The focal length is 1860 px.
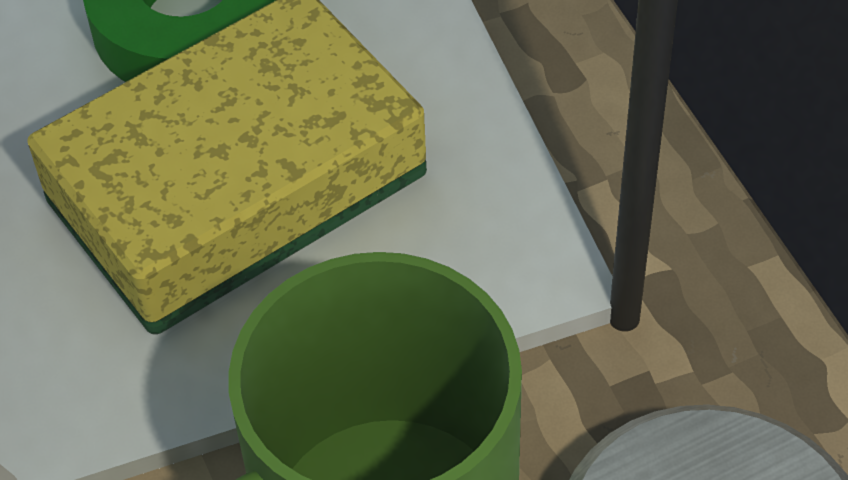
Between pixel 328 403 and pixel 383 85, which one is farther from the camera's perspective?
pixel 383 85

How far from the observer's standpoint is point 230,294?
0.57 metres

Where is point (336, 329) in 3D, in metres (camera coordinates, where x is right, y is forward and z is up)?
(-0.024, 0.504, -0.024)

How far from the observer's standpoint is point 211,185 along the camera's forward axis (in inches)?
21.82

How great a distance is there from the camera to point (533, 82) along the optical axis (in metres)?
0.63

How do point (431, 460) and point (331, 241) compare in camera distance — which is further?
point (331, 241)

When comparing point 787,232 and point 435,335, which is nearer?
point 435,335

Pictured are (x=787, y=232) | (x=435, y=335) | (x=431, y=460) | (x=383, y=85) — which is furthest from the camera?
(x=787, y=232)

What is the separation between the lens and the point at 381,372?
526 mm

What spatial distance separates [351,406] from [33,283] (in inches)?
4.40

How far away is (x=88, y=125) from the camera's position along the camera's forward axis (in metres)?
0.57

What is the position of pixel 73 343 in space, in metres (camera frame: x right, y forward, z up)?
(-0.106, 0.562, -0.031)

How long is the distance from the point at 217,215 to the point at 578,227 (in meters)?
0.11

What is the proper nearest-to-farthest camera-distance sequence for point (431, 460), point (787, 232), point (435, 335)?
point (435, 335) → point (431, 460) → point (787, 232)

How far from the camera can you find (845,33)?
1.00 meters

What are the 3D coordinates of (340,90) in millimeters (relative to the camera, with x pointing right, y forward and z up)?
(-26, 574, 46)

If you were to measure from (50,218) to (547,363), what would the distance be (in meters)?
0.16

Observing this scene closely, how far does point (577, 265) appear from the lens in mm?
573

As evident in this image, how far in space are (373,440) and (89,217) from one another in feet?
0.35

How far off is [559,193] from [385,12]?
0.10 meters

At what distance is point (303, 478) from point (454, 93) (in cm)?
20.3

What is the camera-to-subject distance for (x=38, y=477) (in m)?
0.54

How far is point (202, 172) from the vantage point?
0.56 metres
